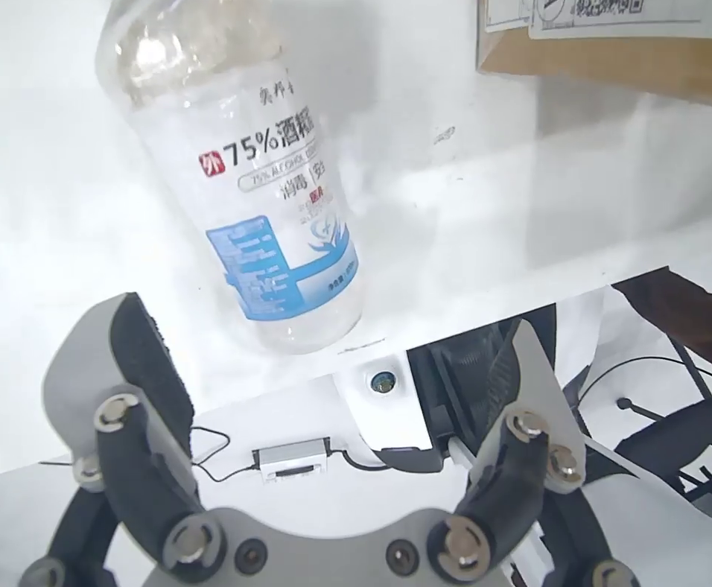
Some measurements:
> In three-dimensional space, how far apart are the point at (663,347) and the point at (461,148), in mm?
1887
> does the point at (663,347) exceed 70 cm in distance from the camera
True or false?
True.
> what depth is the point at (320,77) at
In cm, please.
16
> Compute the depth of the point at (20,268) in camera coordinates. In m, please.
0.17
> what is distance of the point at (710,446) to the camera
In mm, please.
1355
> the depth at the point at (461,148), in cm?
20
